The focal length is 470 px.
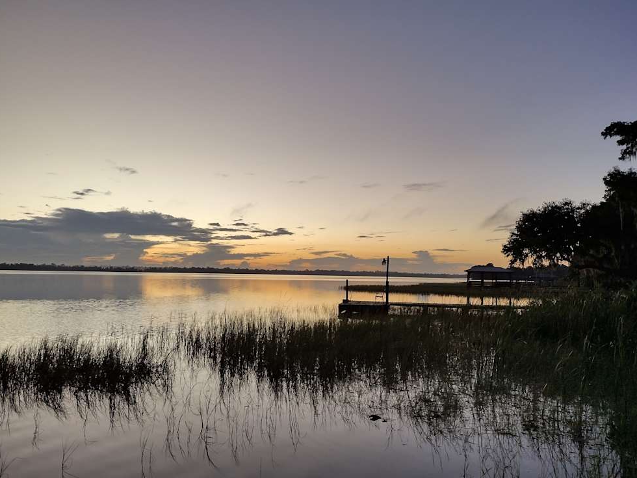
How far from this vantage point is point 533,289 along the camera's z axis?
24822 millimetres

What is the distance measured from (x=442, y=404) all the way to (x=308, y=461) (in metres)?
3.73

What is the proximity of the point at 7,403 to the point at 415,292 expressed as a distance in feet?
203

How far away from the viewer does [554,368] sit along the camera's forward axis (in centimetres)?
1164

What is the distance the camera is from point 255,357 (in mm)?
15124

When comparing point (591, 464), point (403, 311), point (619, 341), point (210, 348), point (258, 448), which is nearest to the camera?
point (591, 464)

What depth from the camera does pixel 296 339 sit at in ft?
51.6

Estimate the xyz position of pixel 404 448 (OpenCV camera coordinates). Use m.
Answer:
(1.39, 3.39, 7.62)

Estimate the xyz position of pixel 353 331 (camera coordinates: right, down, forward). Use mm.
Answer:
(1321, 3539, 17983)

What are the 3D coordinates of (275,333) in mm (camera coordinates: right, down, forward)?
(-1526, 3404, 16763)

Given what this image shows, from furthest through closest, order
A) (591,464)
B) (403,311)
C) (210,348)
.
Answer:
(403,311) → (210,348) → (591,464)

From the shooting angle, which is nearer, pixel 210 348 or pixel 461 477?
pixel 461 477

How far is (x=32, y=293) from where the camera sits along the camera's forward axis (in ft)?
190

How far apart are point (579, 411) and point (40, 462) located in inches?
349

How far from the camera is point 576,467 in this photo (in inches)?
254

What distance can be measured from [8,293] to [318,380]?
190 ft

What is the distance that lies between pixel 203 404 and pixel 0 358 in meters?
7.85

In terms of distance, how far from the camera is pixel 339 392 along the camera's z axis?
1125cm

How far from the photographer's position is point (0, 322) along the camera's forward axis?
91.4 ft

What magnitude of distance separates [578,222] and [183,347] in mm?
40471

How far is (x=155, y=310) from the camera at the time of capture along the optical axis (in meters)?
37.8

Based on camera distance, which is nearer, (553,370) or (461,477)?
(461,477)

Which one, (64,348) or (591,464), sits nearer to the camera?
(591,464)
